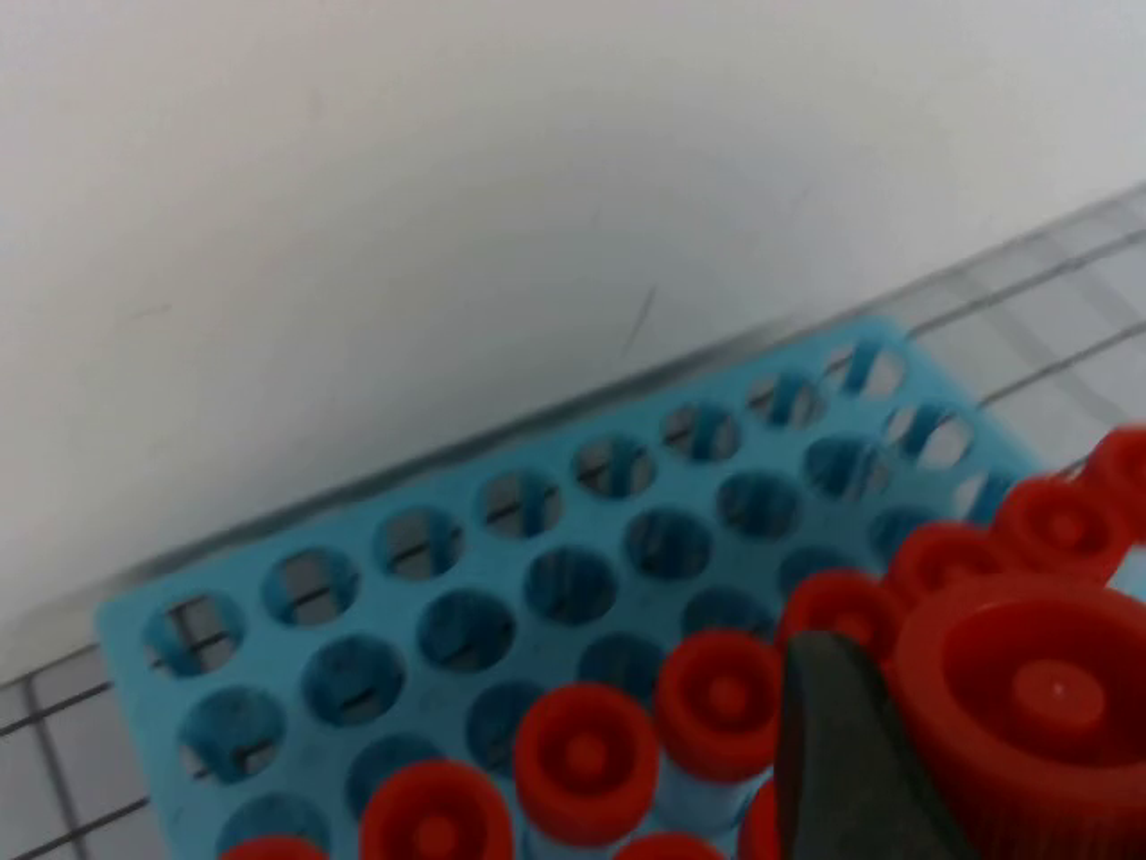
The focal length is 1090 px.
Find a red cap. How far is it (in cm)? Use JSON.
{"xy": [586, 753], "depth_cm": 22.1}
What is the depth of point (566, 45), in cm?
29.2
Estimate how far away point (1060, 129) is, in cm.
45.3
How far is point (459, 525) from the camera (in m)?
0.33
